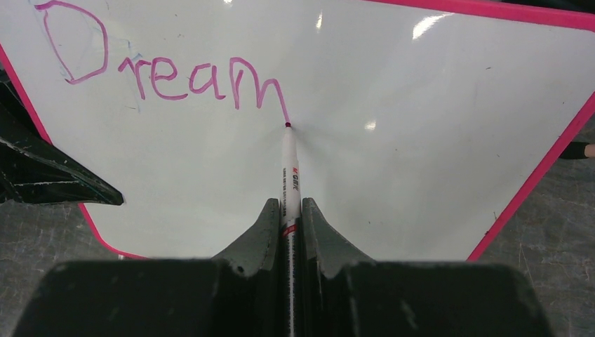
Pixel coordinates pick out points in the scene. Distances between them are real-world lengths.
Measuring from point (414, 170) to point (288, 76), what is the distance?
0.317 feet

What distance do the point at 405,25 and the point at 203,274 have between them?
5.81 inches

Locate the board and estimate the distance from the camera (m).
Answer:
(407,155), 0.184 m

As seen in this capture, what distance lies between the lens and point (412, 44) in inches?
5.78

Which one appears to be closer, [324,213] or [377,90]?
[377,90]

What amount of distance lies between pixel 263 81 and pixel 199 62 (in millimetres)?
39

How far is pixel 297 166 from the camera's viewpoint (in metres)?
0.155

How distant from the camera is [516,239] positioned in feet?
1.100

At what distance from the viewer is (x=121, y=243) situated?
1.038ft

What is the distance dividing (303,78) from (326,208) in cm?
9.8

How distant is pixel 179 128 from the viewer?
20.6 centimetres

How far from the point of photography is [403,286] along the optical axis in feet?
0.107

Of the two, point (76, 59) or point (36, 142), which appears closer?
point (76, 59)

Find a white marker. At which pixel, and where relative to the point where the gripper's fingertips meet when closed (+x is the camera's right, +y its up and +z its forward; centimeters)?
(289, 169), offset (-0.2, 1.7, 0.0)

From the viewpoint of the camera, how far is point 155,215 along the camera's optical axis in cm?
27.3

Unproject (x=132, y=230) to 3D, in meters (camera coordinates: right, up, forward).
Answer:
(-0.160, -0.060, 0.296)

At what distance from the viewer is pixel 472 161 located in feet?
0.585

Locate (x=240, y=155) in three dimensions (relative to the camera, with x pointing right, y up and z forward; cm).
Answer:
(-3.8, 1.0, 20.9)

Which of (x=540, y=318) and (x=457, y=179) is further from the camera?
(x=457, y=179)
